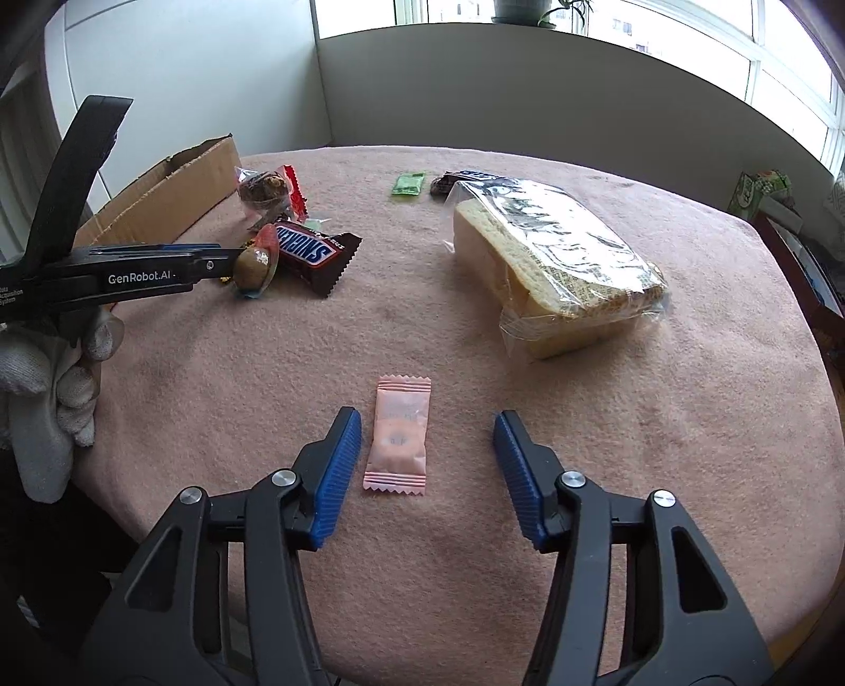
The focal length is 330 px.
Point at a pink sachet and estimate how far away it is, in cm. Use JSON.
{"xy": [397, 453], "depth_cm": 11.6}
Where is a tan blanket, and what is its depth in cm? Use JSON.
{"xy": [667, 394], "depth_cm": 12.2}
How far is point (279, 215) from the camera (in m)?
0.237
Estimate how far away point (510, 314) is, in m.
0.129
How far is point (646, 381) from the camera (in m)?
0.127
